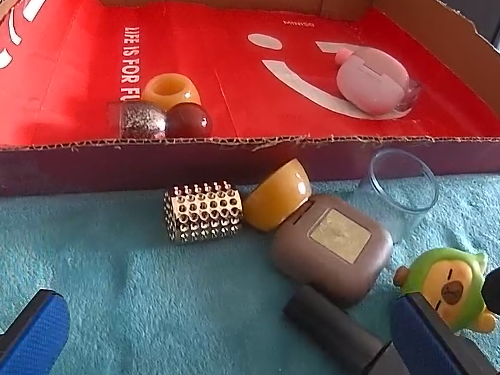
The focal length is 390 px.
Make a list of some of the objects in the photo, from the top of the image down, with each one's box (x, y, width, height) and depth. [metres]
1. pink round container: [335, 47, 80, 70], 0.256 m
2. yellow ring: [141, 73, 60, 39], 0.226 m
3. dark red ball: [166, 103, 47, 36], 0.200 m
4. clear glass cup: [349, 148, 90, 97], 0.222 m
5. yellow ring: [242, 159, 70, 73], 0.167 m
6. gold studded cylinder: [164, 182, 78, 62], 0.164 m
7. green plush toy: [394, 248, 102, 85], 0.138 m

